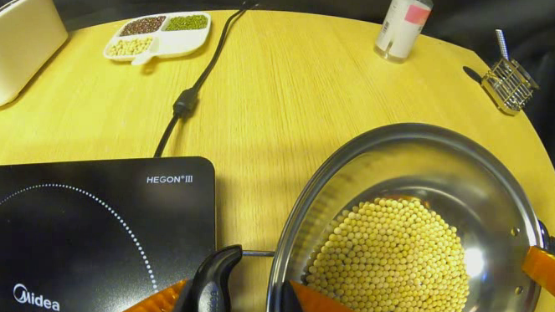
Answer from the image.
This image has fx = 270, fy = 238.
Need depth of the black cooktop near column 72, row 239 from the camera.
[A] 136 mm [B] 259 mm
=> A
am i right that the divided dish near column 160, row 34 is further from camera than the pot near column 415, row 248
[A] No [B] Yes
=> B
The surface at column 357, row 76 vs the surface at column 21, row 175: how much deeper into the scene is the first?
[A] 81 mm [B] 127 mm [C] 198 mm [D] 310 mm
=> C
